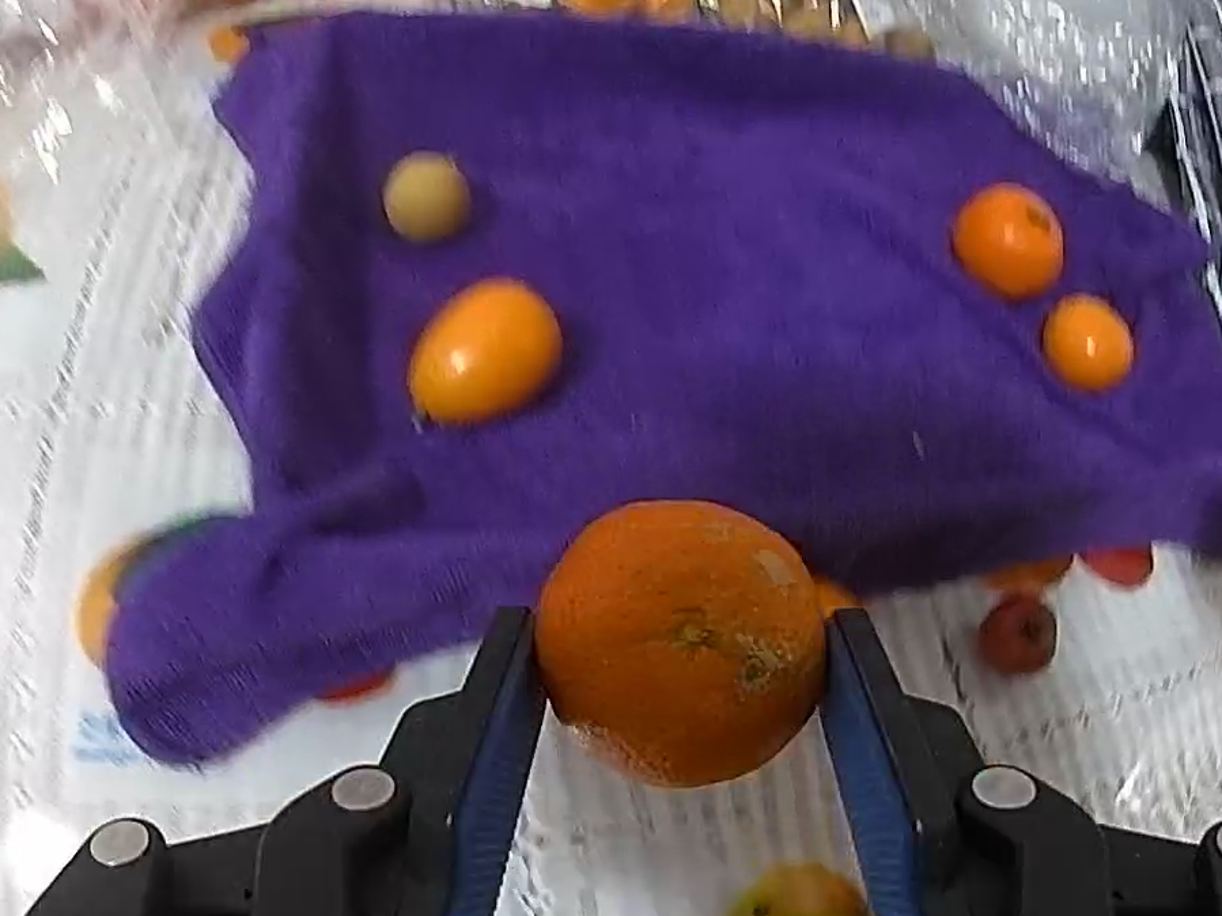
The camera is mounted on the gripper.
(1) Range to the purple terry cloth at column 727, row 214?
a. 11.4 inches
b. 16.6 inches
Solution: a
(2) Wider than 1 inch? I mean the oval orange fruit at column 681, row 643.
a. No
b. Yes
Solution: b
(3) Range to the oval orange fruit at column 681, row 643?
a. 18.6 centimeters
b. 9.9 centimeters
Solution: b
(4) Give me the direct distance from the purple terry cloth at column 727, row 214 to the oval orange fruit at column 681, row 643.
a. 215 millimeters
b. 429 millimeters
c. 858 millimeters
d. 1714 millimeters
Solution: a
